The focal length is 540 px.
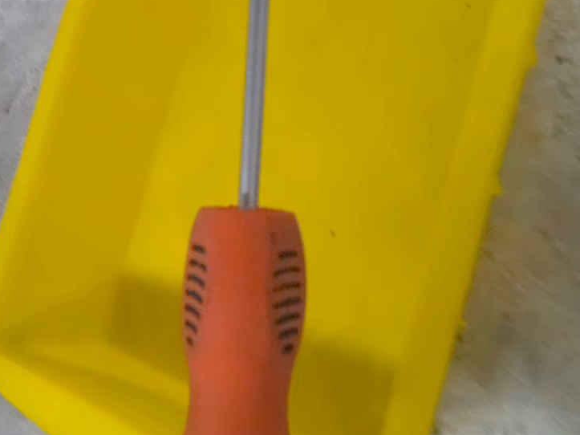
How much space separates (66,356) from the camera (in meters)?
0.24

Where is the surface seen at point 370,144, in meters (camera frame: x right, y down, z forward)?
(0.032, -0.029, 0.232)

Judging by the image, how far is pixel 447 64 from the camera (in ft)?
0.74

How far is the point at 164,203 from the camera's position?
0.880 ft

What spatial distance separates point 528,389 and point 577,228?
0.183ft

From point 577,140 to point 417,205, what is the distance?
59 millimetres

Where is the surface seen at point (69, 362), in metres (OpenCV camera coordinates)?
(-0.096, 0.059, 0.226)

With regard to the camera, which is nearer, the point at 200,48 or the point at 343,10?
the point at 343,10

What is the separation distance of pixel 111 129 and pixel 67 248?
54mm

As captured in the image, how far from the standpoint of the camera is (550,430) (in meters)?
0.19

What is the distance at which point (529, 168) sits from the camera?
0.21 metres

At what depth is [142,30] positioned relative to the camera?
0.24m

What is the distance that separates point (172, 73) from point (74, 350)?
0.438 feet

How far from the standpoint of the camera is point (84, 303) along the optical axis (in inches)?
9.92

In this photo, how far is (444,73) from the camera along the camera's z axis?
225 millimetres

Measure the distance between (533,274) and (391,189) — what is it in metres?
0.06

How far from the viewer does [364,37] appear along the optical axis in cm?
24.1

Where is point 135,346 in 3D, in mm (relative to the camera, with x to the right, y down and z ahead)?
(-77, 59, 260)
